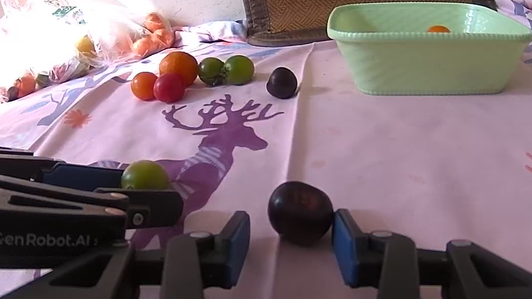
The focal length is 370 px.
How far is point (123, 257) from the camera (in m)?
0.078
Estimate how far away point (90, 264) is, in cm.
7.4
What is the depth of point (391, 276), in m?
0.073
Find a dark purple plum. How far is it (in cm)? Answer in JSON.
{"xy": [300, 219], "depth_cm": 13.6}
